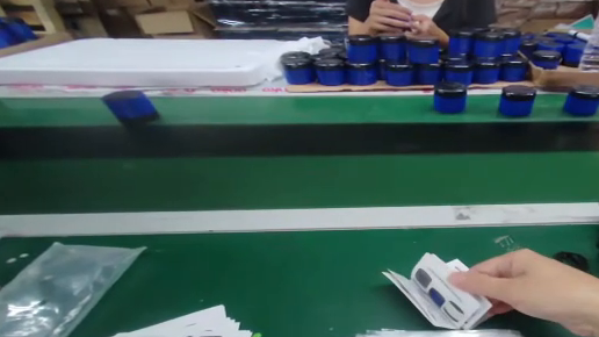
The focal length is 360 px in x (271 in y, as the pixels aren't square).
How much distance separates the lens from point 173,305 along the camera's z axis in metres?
0.354

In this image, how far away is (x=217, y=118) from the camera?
0.801 meters

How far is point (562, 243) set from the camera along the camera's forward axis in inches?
11.76

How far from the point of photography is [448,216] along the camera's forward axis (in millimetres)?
372

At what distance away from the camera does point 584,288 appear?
0.558ft

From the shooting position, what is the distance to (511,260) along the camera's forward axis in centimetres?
22.4

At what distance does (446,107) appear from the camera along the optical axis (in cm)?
63.0

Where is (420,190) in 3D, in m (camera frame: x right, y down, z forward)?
(0.445, 0.104, 1.325)

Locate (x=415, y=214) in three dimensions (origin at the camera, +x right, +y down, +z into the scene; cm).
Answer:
(12.6, 6.6, 39.0)

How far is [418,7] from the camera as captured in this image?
3.050ft

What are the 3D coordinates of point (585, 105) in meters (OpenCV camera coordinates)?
(0.487, -0.158, 0.540)

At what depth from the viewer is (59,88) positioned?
91.7 centimetres

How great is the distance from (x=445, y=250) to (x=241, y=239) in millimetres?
210
